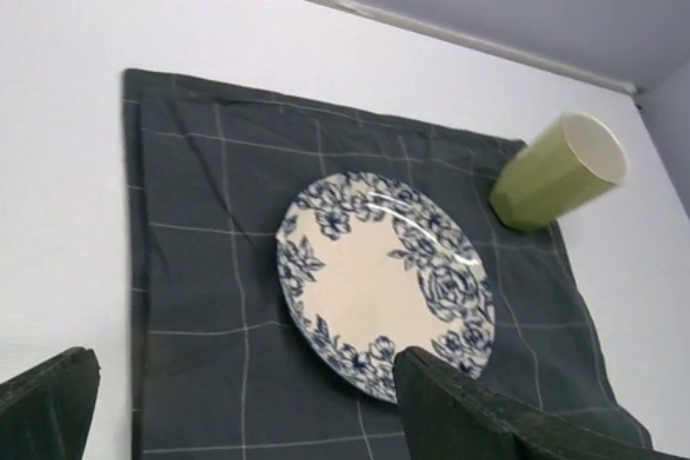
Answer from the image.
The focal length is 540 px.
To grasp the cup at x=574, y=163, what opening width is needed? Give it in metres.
0.077 m.
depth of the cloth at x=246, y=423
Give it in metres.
0.375 m.
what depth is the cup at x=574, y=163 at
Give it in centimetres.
48.0 cm.
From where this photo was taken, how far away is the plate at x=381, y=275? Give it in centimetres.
47.1 cm.
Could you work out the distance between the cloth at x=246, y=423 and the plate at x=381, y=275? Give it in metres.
0.183 m.
